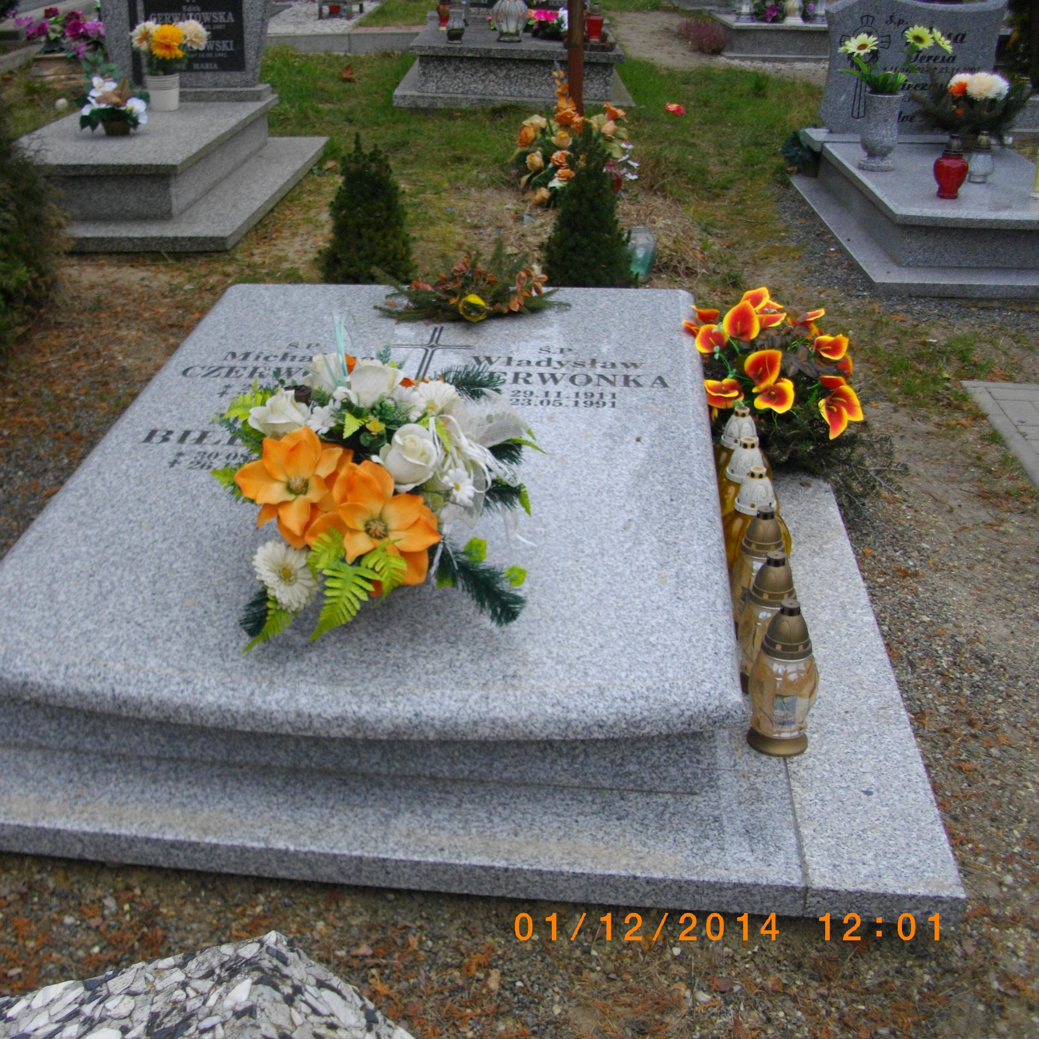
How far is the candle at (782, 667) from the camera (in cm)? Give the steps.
Edges: (797, 601), (770, 755)
Real size ≈ 26.0 cm
Size in pixels = √((797 - 770)² + (755 - 601)²) = 156 px
Focal length ≈ 1280 px
Depth = focal length × real size / size in pixels = 1280 × 26.0 / 156 = 213.3 cm
